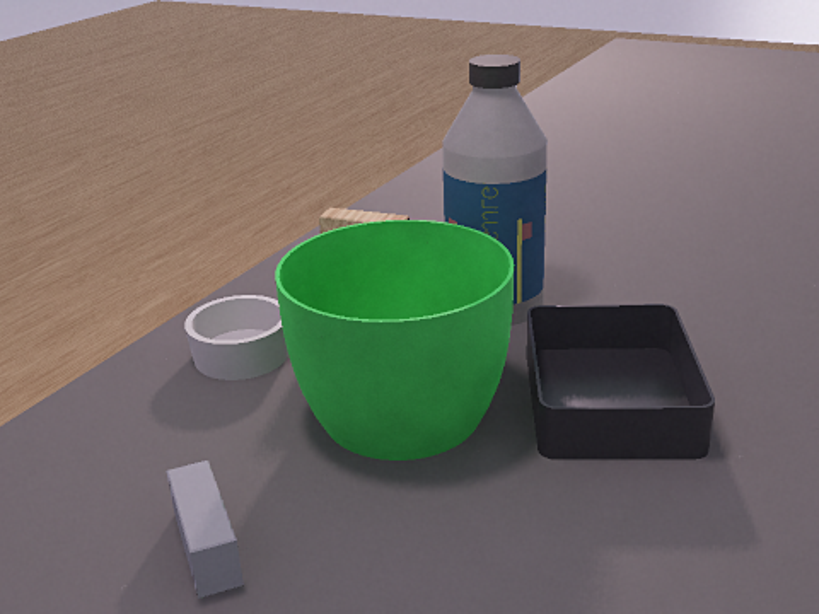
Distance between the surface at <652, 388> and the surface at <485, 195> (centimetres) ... 15
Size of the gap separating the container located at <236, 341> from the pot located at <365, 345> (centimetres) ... 4
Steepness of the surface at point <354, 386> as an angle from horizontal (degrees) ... 84
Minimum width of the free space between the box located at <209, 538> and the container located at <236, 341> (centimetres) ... 11
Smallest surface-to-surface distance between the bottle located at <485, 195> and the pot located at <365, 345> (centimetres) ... 5
